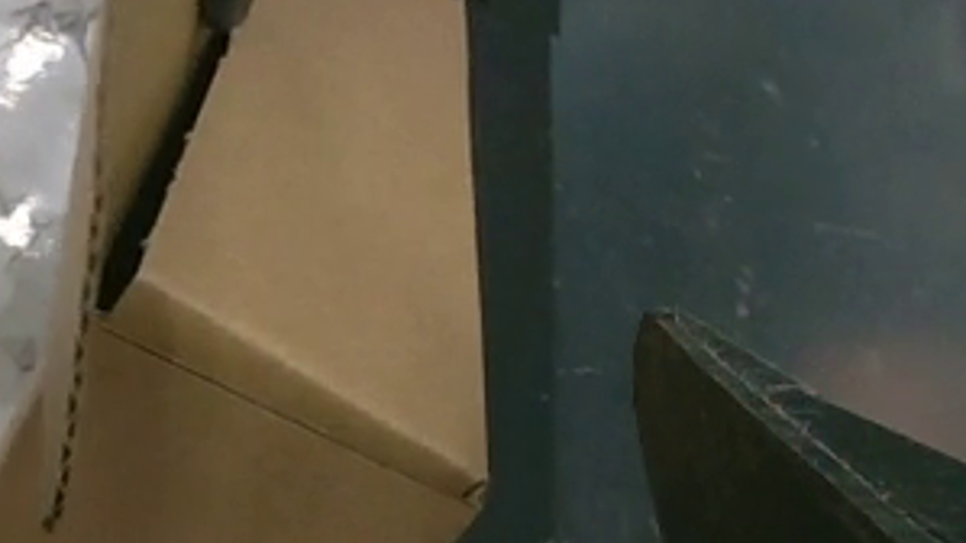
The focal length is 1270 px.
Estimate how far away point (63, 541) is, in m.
0.150
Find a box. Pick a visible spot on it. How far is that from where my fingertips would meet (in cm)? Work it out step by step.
Where the fingertips would meet: at (274, 337), depth: about 14.9 cm
Box: at (243, 467), depth: about 14.2 cm
Ahead = object depth - fingertip depth = 14.2 - 14.9 = -0.7 cm
Right of the fingertips: about -0.3 cm
Down from the fingertips: about 1.4 cm
Total distance = sqrt(ahead^2 + right^2 + down^2) = sqrt((-0.7)^2 + (-0.3)^2 + 1.4^2) = 1.6 cm
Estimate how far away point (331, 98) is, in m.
0.196
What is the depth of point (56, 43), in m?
0.386
